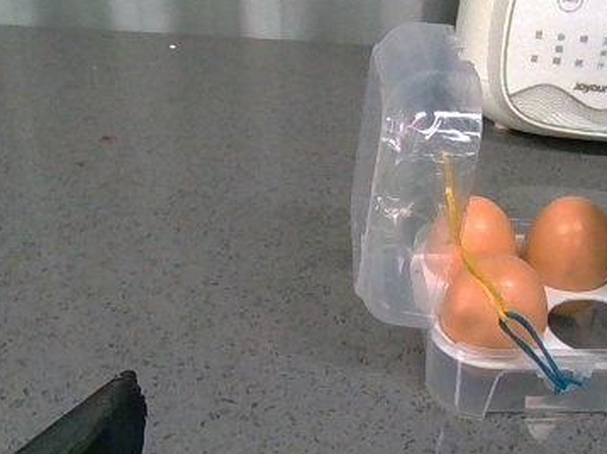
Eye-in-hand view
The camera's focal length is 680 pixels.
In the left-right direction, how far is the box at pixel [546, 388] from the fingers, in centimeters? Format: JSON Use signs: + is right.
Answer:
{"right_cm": 6.7}
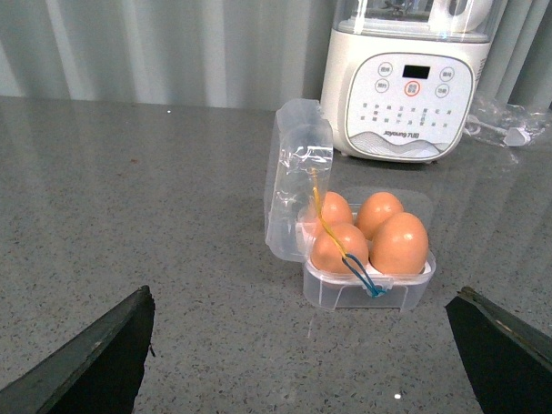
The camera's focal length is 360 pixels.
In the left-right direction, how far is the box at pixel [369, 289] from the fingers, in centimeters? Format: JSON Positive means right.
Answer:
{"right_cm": 6.4}
